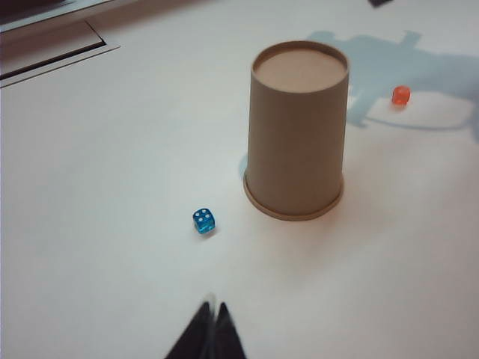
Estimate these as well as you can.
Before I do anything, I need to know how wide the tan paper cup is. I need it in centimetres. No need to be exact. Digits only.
6
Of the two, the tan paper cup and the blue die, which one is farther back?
blue die
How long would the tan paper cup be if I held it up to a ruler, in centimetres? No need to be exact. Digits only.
11
